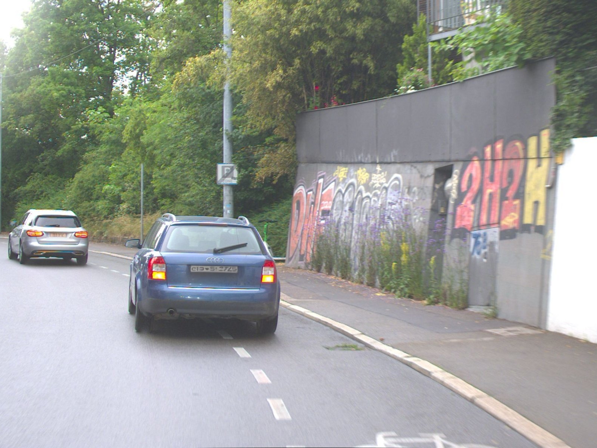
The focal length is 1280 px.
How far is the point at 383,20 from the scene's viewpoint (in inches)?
1176

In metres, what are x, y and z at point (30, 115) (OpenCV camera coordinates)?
(-13.86, -5.57, 65.95)

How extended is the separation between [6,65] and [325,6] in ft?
145

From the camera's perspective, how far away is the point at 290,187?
37507mm

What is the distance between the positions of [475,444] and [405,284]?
42.9ft

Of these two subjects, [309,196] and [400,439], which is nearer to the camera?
[400,439]

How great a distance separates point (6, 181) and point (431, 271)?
2222 inches

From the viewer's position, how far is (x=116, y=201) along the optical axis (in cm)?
5186

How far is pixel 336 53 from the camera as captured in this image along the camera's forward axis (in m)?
30.9

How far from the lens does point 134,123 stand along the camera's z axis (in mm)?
54067

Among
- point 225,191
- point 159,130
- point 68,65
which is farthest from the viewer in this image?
point 68,65

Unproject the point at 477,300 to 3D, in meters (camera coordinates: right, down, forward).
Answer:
(2.56, 1.08, 18.26)

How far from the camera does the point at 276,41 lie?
3049 centimetres

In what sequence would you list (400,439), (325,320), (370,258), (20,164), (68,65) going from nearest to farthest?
(400,439), (325,320), (370,258), (68,65), (20,164)

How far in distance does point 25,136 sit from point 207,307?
52323 mm

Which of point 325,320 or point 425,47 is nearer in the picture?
point 325,320

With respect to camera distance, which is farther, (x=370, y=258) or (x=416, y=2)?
(x=416, y=2)

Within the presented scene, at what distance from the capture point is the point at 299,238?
3085 cm

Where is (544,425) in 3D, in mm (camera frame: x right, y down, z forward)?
(1700, 1380, 8841)

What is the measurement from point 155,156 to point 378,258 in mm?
25794

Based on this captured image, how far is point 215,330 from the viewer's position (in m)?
14.4

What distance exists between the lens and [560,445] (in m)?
8.04

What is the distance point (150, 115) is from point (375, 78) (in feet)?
61.1
